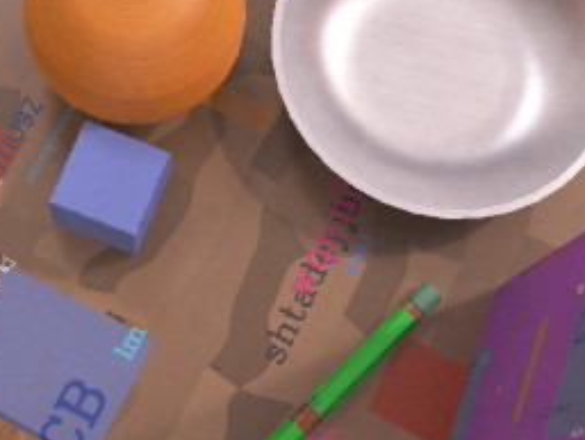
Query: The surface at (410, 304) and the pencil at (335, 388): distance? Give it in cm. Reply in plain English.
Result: About 4.0 centimetres, straight-line.
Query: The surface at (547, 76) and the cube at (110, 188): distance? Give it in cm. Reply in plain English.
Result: About 17.0 centimetres, straight-line.
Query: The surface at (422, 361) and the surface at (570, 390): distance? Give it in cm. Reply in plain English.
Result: About 12.3 centimetres, straight-line.
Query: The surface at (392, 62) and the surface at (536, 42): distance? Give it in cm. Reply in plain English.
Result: About 5.5 centimetres, straight-line.
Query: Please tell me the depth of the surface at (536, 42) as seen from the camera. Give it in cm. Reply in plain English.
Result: Around 45.8 centimetres.
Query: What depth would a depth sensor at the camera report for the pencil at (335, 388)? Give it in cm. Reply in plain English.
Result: About 41.8 centimetres.
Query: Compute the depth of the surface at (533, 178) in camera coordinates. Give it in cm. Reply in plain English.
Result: Around 43.2 centimetres.
